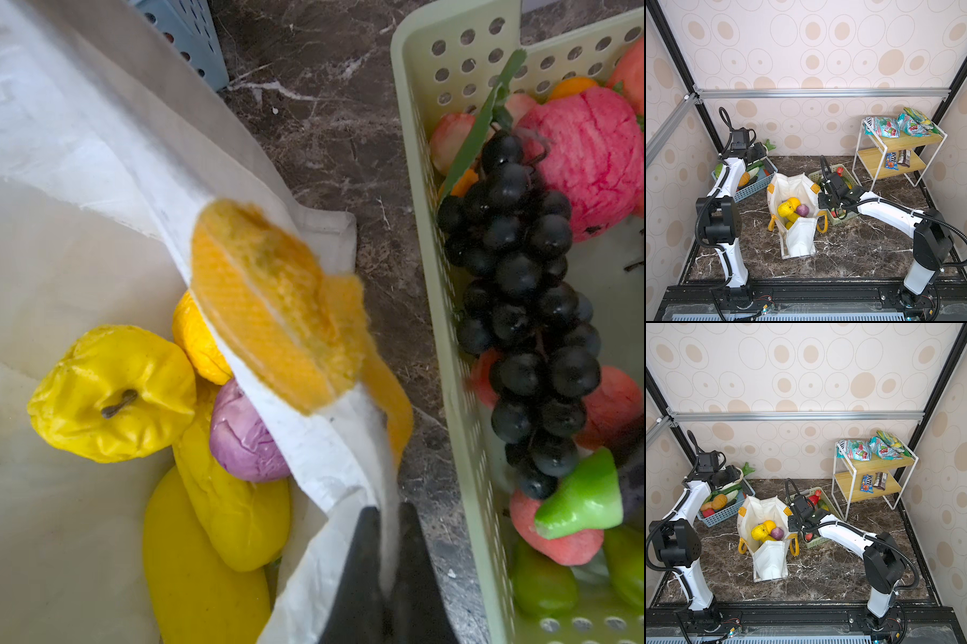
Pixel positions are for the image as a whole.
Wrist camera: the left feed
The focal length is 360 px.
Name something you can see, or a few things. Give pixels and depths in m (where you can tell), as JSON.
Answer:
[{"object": "orange strap handle", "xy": [275, 312]}, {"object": "green basket", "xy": [455, 280]}, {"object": "yellow fruit", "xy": [114, 390], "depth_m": 0.198}, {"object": "purple onion", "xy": [242, 440], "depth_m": 0.184}]

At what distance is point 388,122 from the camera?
26.3 cm

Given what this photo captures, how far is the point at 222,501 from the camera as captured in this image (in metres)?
0.204

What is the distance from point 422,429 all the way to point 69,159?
0.203 metres

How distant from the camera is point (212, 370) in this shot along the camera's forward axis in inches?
8.59

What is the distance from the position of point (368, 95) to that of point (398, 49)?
0.107 meters

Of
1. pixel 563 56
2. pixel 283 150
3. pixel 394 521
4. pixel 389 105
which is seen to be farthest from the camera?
pixel 283 150

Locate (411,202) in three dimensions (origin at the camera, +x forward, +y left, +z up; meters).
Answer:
(0.246, -0.065, 0.079)

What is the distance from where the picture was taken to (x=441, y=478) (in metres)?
0.209

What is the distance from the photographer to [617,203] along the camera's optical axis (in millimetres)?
147

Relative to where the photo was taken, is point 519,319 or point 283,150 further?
point 283,150

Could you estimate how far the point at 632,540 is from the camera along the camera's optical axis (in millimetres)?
151

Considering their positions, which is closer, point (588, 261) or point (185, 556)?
point (588, 261)

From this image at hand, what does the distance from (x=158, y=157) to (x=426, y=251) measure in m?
0.108

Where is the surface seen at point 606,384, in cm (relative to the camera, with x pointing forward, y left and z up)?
(14.8, -13.4, -2.8)

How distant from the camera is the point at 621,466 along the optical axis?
4.87 inches

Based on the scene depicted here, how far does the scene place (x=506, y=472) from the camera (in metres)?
0.193

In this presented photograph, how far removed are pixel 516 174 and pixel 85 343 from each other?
8.39 inches
